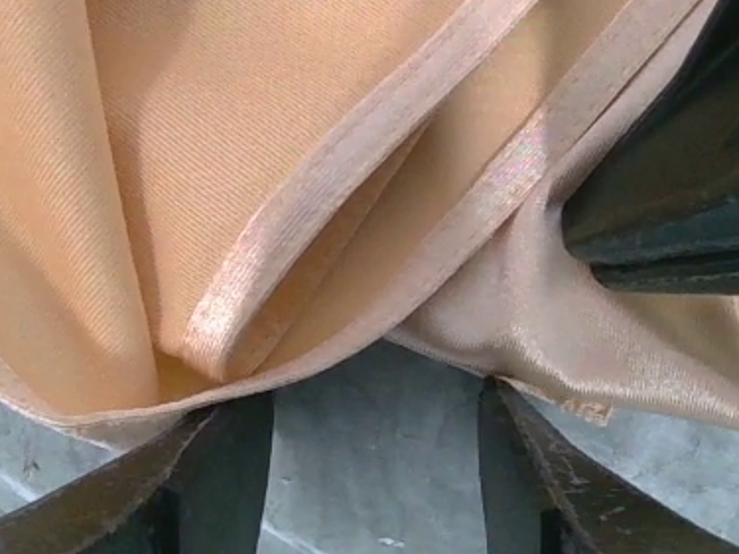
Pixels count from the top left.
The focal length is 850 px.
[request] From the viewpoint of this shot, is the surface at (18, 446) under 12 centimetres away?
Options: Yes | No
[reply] No
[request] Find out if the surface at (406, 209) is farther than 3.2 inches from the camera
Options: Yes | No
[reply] Yes
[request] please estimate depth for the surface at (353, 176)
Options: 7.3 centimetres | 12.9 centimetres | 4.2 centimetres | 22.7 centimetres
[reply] 12.9 centimetres
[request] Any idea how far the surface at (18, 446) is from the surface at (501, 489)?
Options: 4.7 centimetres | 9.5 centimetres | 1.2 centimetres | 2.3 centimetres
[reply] 9.5 centimetres
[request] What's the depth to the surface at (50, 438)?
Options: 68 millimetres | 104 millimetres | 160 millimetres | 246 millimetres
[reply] 160 millimetres
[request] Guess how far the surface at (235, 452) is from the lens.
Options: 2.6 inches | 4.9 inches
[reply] 4.9 inches
